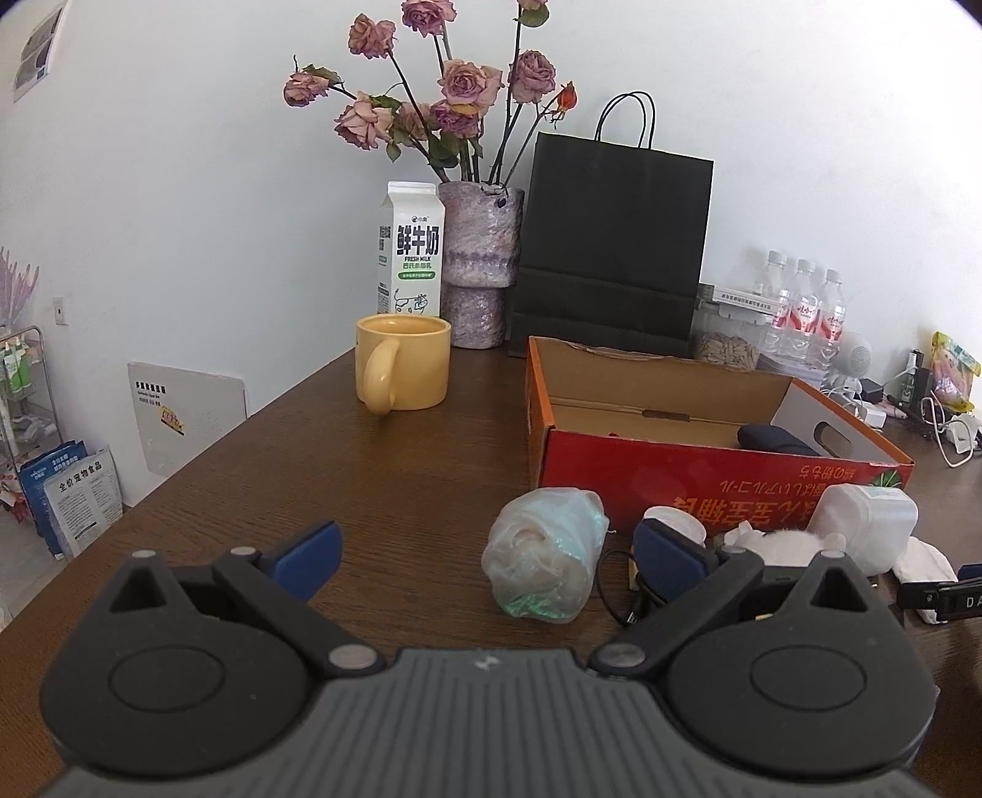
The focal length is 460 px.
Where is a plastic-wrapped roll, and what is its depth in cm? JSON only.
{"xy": [544, 553], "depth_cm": 19.4}
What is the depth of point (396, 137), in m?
0.522
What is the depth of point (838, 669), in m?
0.045
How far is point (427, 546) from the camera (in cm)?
26.3
